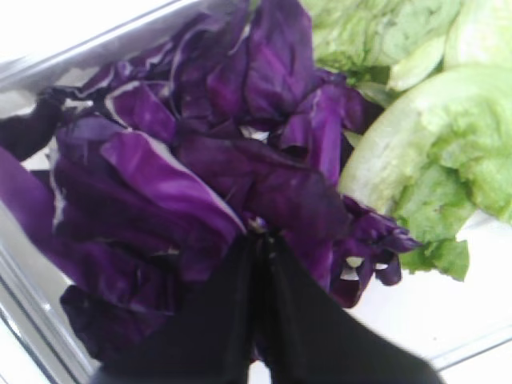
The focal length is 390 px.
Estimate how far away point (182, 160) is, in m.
0.13
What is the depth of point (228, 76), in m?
0.12
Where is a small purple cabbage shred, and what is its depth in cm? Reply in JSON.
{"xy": [209, 138], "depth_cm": 12.2}
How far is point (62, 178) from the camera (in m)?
0.11
